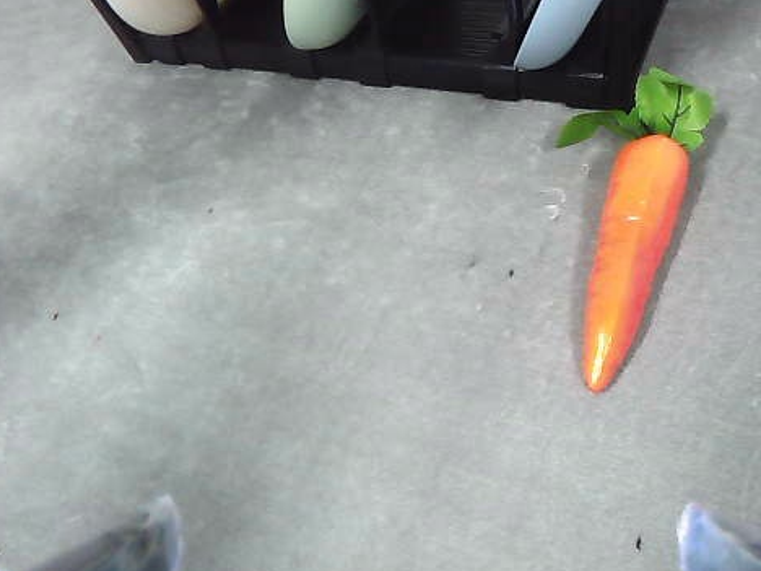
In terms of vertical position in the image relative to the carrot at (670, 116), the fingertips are further down.
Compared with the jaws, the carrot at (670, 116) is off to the right.
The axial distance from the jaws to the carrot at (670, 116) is 30.8 cm.
